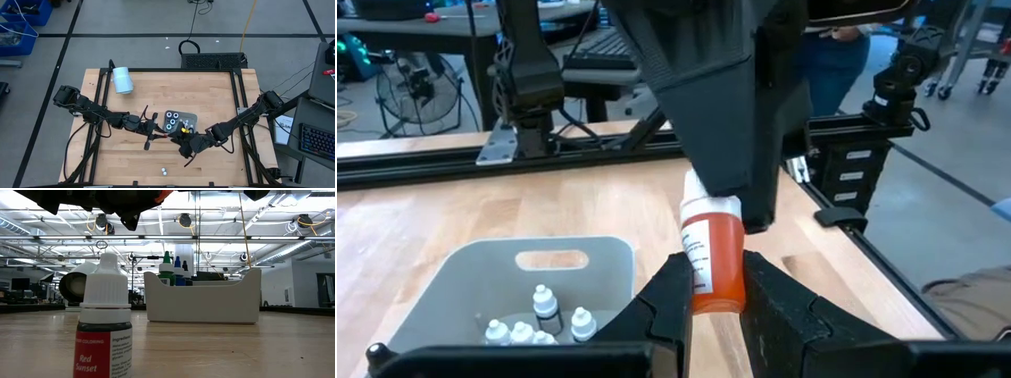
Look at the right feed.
### Is the small orange food coloring bottle near (x=715, y=263) nearer to the point the photo was taken from than the spot at (x=524, y=316)?
A. Yes B. No
A

### From this vantage point, how far off is the spot at (x=652, y=239)?
A. 20 centimeters B. 41 centimeters
B

### Which of the two, the spot at (x=373, y=117) or the spot at (x=891, y=309), is further from the camera?
A. the spot at (x=373, y=117) B. the spot at (x=891, y=309)
A

### depth of the spot at (x=911, y=331)
A. 19 centimeters B. 30 centimeters C. 12 centimeters D. 48 centimeters
B

